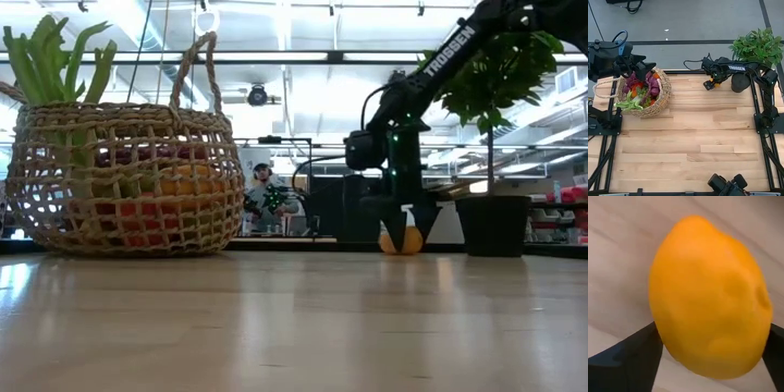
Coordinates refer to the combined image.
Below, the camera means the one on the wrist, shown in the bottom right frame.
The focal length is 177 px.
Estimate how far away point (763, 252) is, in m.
0.12
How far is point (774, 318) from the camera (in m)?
0.14
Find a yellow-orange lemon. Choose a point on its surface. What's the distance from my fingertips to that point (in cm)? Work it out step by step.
Where the fingertips would meet: pixel (712, 325), depth ~ 10.9 cm
Yellow-orange lemon: pixel (710, 299), depth ~ 7.5 cm
Forward = object depth - fingertip depth = 7.5 - 10.9 = -3.4 cm
Right of the fingertips ~ -0.4 cm
Down from the fingertips ~ -1.7 cm
Straight-line distance = sqrt(forward**2 + right**2 + down**2) = sqrt((-3.4)**2 + (-0.4)**2 + (-1.7)**2) = 3.8 cm
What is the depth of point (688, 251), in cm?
7.6
